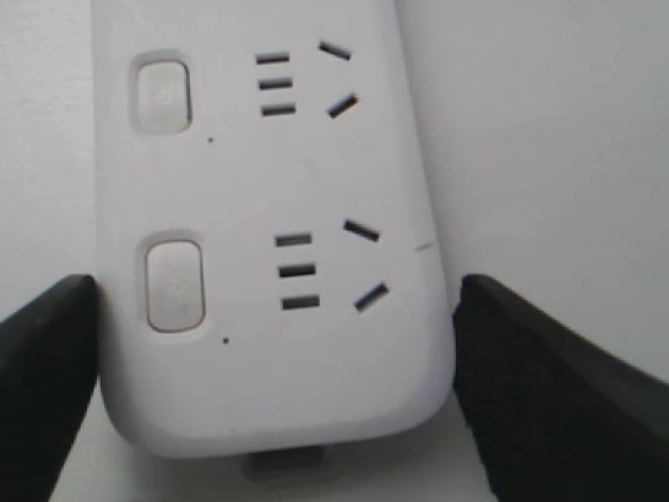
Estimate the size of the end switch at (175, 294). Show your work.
Physical size ≈ 1.7 cm
Edges: (175, 241), (175, 332)
Apparent size = 332 − 241 = 91 px
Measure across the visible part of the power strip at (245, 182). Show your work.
Physical size ≈ 6.5 cm
Edges: (97, 188), (424, 176)
Apparent size = √((424 − 97)² + (188 − 176)²) = 327 px
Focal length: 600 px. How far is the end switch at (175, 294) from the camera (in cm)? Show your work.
Depth = focal length × physical size / apparent size = 600 × 1.7 / 91 = 11.2 cm
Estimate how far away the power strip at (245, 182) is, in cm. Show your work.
Depth = focal length × physical size / apparent size = 600 × 6.5 / 327 = 11.9 cm
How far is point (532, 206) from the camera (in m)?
0.15
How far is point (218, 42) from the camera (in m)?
0.13
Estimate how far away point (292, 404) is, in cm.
10.9
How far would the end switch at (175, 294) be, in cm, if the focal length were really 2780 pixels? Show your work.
Depth = focal length × physical size / apparent size = 2780 × 1.7 / 91 = 51.9 cm
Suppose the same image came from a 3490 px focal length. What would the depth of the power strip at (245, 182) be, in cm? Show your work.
Depth = focal length × physical size / apparent size = 3490 × 6.5 / 327 = 69.4 cm
